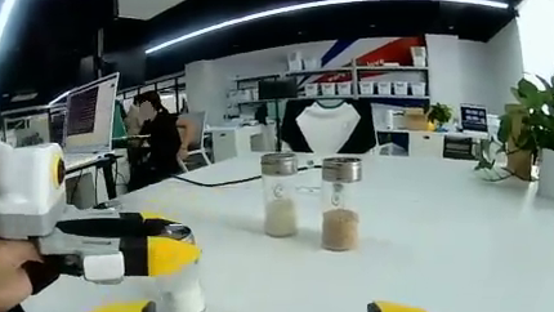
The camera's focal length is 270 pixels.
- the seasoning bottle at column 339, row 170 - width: 0.04 meters
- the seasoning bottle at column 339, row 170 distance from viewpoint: 0.33 meters
